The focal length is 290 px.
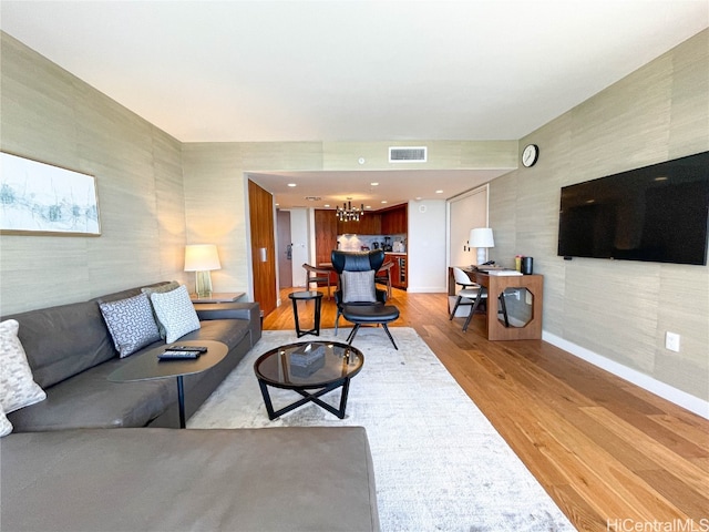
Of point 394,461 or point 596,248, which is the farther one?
point 596,248

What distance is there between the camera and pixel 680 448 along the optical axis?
1.61m

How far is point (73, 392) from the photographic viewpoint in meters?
1.48

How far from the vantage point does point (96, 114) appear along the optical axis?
7.72 ft

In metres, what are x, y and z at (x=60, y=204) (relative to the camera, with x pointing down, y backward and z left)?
(-0.43, -2.00, 2.06)

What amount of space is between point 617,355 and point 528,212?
1.84 metres

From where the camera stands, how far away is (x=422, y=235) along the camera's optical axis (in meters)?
6.54

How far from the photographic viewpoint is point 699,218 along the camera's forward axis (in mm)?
1865

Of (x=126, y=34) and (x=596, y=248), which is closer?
(x=126, y=34)

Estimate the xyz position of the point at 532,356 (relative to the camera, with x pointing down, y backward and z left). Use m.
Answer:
(0.92, -2.92, -1.82)

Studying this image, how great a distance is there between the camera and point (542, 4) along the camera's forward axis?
159cm

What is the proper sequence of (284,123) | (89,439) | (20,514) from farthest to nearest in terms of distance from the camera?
(284,123)
(89,439)
(20,514)

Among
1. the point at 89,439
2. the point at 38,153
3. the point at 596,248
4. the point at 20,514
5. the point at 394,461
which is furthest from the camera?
the point at 596,248

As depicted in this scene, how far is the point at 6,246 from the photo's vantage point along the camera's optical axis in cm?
169

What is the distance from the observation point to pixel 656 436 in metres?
1.72

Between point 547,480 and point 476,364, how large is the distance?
4.51ft

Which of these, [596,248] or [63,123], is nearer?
[63,123]

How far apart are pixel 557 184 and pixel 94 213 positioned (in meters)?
4.42

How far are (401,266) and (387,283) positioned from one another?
1.57 m

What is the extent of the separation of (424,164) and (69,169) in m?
3.55

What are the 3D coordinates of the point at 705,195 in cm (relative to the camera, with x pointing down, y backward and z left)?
(-45, -183, -225)

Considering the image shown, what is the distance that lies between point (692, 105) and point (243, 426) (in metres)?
3.64

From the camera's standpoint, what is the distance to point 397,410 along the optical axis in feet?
6.52
